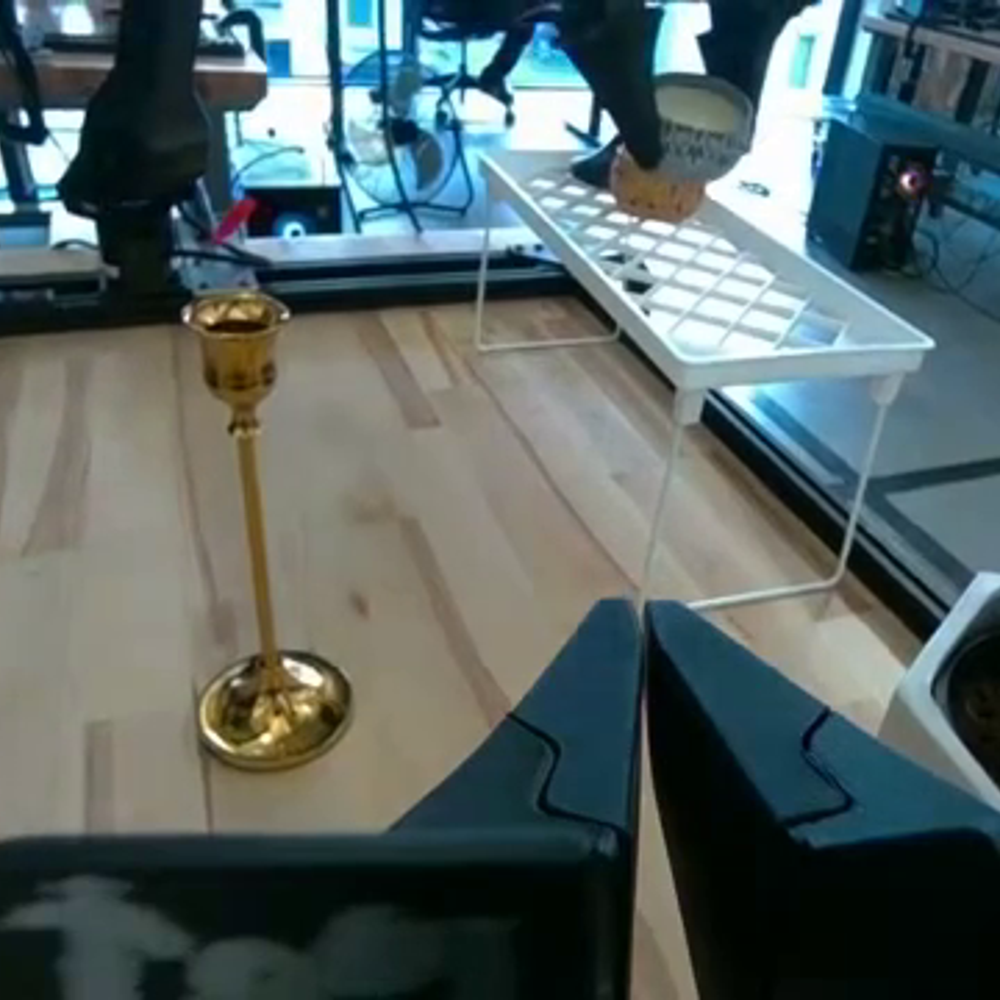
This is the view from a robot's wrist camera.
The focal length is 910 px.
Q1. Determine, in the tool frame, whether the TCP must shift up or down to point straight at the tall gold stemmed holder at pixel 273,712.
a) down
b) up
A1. a)

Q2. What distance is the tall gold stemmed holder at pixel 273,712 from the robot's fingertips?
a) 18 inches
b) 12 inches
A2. b)

